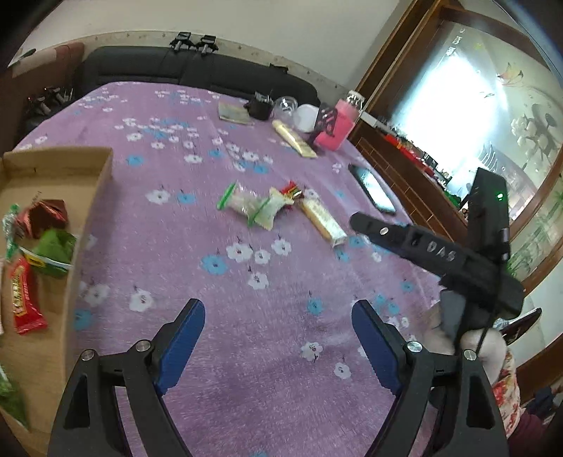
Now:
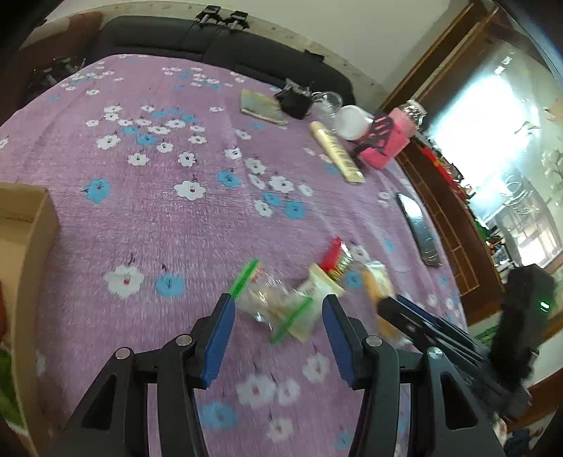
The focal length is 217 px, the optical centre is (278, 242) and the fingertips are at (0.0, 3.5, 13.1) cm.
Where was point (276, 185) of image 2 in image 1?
[246, 157]
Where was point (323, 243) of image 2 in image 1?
[281, 184]
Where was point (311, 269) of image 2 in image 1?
[271, 190]
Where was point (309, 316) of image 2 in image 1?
[271, 210]
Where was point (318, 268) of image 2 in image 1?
[276, 190]
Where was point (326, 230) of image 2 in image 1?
[283, 180]
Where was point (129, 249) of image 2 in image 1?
[160, 182]
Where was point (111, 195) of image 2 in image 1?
[144, 162]
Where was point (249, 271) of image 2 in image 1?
[232, 188]
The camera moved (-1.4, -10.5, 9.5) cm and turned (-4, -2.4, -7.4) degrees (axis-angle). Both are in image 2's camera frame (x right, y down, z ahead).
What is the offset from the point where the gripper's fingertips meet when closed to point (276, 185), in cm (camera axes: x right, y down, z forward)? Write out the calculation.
Match in image 1: (246, 157)
Lens distortion: too large to triangulate
Estimated depth ≈ 22.8 cm
Right of the camera = (x - centre x) × depth / focal length = (276 - 278) × 22.8 / 217 = -0.2 cm
Down from the camera = (y - centre y) × depth / focal length = (185 - 242) × 22.8 / 217 = -6.0 cm
Offset = (right, down, depth) - fingertips = (-0.2, -6.0, 22.8) - (0.0, 3.5, 13.1) = (-0.2, -9.5, 9.7) cm
Between the fingers? no
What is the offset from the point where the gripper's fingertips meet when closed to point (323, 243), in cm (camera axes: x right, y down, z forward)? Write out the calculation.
Match in image 1: (281, 184)
Lens distortion: small
Corrected for the turn = (281, 184) rotated by (4, 2.4, 7.4) degrees = (299, 169)
Shift in y = 169 - 243 = -74 px
Pixels from centre = 169 - 242 = -73 px
Depth = (focal length × move down - pixels from centre × move ahead) / shift = (217 × (-10.5) - (-73) × 9.5) / (-74) = (-2278.5 - (-693.5)) / (-74) = -1585 / (-74) = 21.4 cm
Right of the camera = (x - centre x) × depth / focal length = (323 - 278) × 21.4 / 217 = 4.4 cm
Down from the camera = (y - centre y) × depth / focal length = (243 - 242) × 21.4 / 217 = 0.1 cm
Offset = (right, down, depth) - fingertips = (4.4, 0.1, 21.4) - (0.0, 3.5, 13.1) = (4.4, -3.4, 8.3) cm
Between the fingers? no
